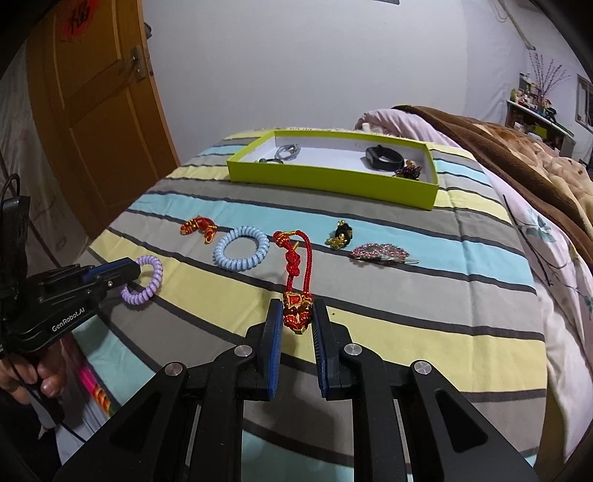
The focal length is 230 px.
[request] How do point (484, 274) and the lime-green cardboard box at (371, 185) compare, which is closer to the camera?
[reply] Point (484, 274) is closest.
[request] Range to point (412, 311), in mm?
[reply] Roughly 150 mm.
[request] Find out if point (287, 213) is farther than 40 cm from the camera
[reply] no
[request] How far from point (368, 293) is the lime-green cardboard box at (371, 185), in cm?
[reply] It's about 13.1 cm.
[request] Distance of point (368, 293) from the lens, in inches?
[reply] Its depth is about 6.6 in.
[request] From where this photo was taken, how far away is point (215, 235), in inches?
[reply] 9.4 in.
